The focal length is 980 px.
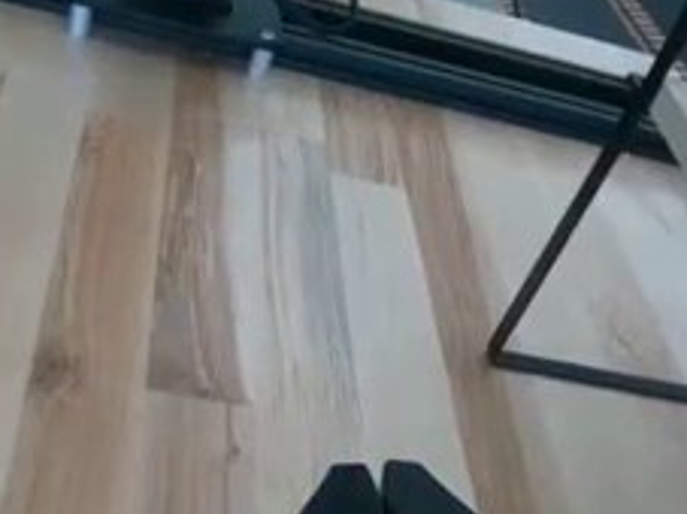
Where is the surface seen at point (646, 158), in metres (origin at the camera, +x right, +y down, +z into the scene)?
(0.199, -0.063, 0.680)

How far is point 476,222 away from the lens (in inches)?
21.91

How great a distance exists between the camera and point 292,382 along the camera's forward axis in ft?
1.339

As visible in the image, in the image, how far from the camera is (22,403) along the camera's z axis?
353mm

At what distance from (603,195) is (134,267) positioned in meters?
0.319

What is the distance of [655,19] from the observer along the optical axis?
311.1 centimetres

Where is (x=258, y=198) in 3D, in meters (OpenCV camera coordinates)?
(-0.045, -0.029, 0.509)

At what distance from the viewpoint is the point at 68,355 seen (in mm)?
379

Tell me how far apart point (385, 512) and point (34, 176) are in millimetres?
407

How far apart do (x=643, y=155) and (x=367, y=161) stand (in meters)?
0.213

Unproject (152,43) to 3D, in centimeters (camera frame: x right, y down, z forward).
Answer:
(-11.7, -12.8, 60.1)

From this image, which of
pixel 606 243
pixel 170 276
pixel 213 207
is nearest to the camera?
pixel 170 276

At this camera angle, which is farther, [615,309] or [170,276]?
[615,309]

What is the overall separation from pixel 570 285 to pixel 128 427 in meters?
0.270

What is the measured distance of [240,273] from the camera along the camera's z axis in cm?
45.4

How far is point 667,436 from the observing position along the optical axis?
45.8cm

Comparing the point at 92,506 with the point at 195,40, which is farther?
the point at 195,40

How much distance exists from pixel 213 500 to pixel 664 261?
342mm

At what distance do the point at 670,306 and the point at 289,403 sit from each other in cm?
25.0

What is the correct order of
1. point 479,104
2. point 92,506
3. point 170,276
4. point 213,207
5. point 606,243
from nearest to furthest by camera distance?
point 92,506, point 170,276, point 213,207, point 606,243, point 479,104

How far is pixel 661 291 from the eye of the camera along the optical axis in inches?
21.91

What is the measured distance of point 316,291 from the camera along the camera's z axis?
46.2 centimetres

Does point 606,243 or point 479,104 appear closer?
point 606,243
